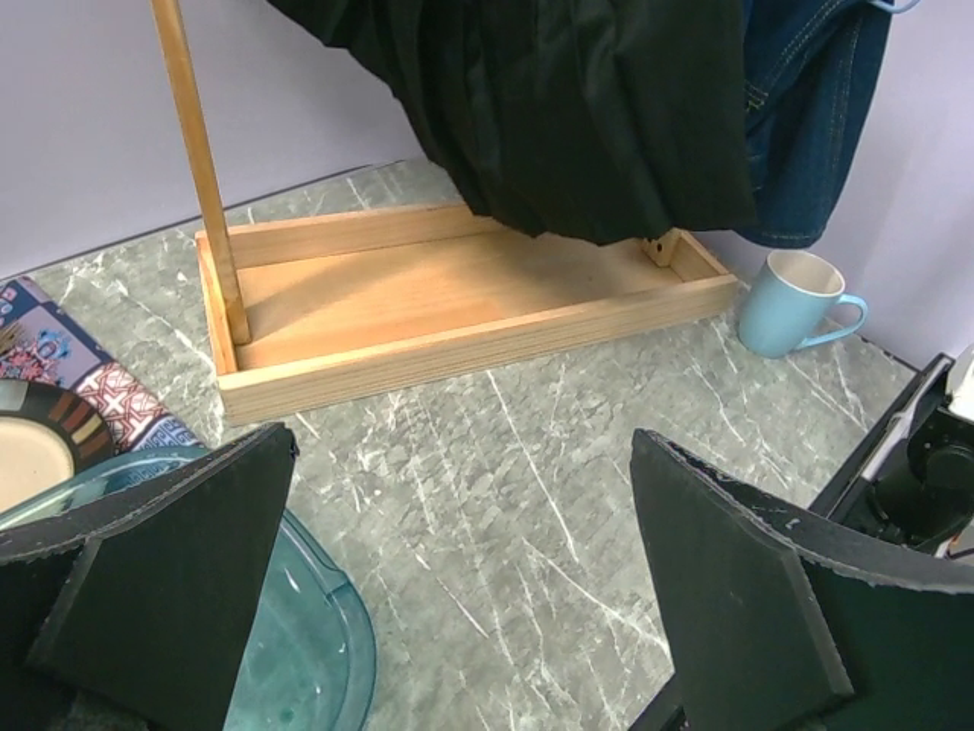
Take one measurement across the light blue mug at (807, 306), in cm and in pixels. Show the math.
Physical size ~ 11.1 cm
Edge pixels: (783, 356), (829, 263)
Size in pixels = sqrt((829 - 783)**2 + (356 - 263)**2) = 104 px
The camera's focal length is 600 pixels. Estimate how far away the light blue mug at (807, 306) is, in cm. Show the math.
Depth = focal length * physical size / size in pixels = 600 * 11.1 / 104 = 64.0 cm
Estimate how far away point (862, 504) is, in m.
0.55
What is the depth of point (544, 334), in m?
0.62
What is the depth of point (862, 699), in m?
0.06
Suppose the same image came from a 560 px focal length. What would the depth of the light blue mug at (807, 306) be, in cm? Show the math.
Depth = focal length * physical size / size in pixels = 560 * 11.1 / 104 = 59.8 cm
